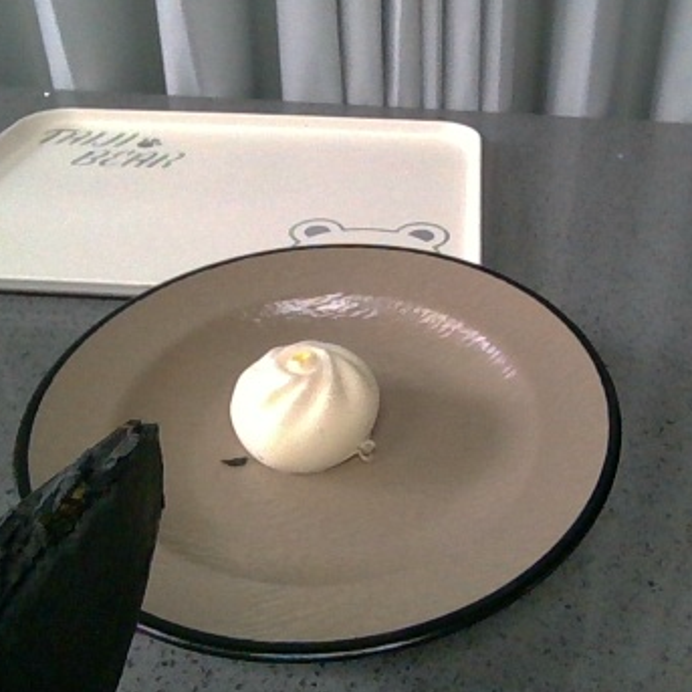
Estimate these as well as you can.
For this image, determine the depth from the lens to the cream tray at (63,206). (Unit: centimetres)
54.7 centimetres
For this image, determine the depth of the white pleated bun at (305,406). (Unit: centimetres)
29.7 centimetres
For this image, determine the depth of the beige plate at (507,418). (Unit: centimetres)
32.6 centimetres
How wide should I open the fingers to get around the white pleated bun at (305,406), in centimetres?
5.6 centimetres
